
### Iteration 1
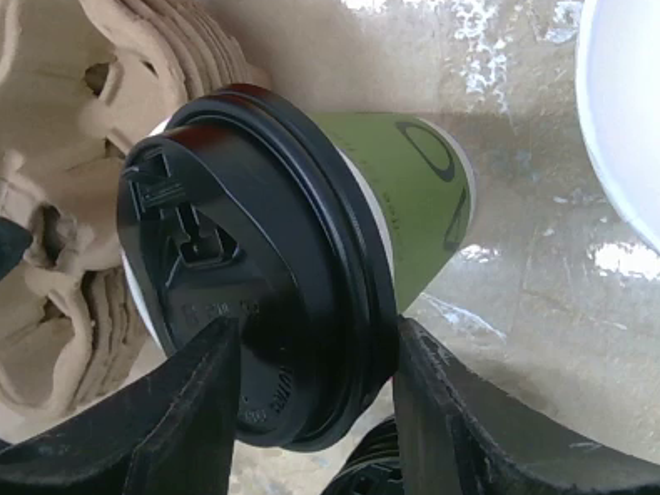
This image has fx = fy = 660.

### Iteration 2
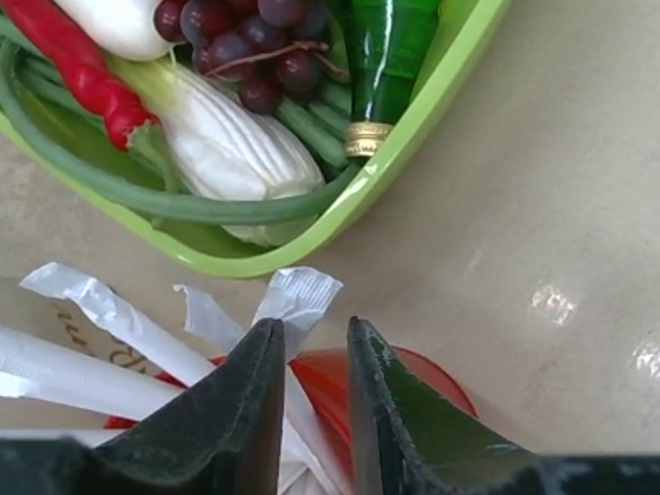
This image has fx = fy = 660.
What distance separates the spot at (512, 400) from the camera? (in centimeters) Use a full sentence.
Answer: The distance from the camera to the spot at (512, 400) is 30.6 centimetres.
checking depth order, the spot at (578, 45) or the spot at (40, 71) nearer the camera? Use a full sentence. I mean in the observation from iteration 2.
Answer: Between the spot at (578, 45) and the spot at (40, 71), the lens is nearest to the spot at (578, 45).
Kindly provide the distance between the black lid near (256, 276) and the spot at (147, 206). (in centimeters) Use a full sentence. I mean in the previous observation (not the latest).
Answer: Measured in 3D, the distance from the black lid near (256, 276) to the spot at (147, 206) is 3.8 centimetres.
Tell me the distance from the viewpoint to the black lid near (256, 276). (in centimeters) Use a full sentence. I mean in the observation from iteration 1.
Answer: The black lid near (256, 276) has a depth from the camera of 14.0 centimetres.
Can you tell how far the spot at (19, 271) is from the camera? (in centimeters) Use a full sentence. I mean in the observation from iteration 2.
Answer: Seen from the camera, the spot at (19, 271) lies at a depth of 42.7 centimetres.
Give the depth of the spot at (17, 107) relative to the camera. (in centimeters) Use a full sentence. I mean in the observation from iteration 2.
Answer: Looking through the camera, the spot at (17, 107) is about 32.3 centimetres away.
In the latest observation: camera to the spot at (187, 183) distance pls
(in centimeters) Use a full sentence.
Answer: The depth at the spot at (187, 183) is 30.5 centimetres.
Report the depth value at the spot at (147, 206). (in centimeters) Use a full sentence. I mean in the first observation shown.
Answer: From where the picture was taken, the spot at (147, 206) is about 15.9 centimetres away.
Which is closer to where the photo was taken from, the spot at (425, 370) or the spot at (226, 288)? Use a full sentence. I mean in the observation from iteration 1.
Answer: Comparing the spot at (425, 370) with the spot at (226, 288), the nearer to the camera is the spot at (425, 370).
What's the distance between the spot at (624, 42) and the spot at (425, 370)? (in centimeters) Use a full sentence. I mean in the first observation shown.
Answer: The segment joining the spot at (624, 42) and the spot at (425, 370) has a length of 6.8 centimetres.
